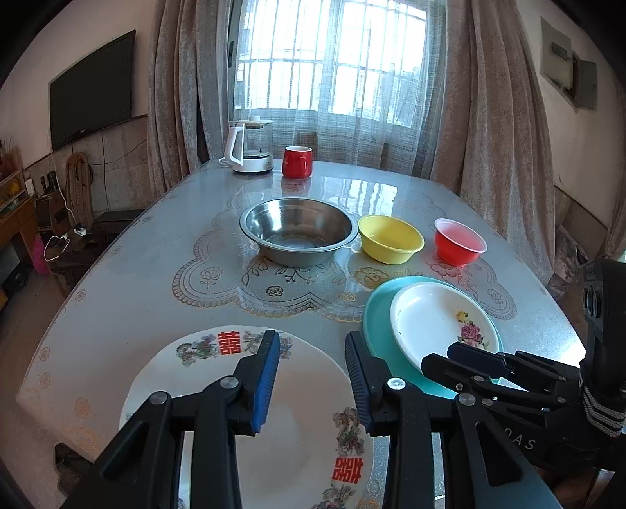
> In this photo, with respect to the red mug, does the yellow bowl at <391, 239> appear left or right? Return JSON.
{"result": "right"}
> Which way must the rose plate at <434, 317> move to be centred horizontally in the photo, right or left? Return JSON.
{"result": "left"}
> Quick one: the steel bowl at <299, 229> narrower than 6.7 cm? Return JSON.
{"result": false}
> The rose plate at <434, 317> is the goal; which way does the white kettle move relative to the camera: farther or closer? Return JSON.
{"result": "closer"}
> Which vertical direction in the frame gets the teal plate at <375, 317> over to the yellow bowl at <391, 239>? Return JSON.
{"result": "up"}
> Seen from the wrist camera, is moving the white kettle toward the rose plate at <434, 317> a move to the right or to the left? Return JSON.
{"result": "right"}
> in the photo, does the teal plate at <375, 317> have to go down or up to get to the white kettle? Return JSON.
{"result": "up"}
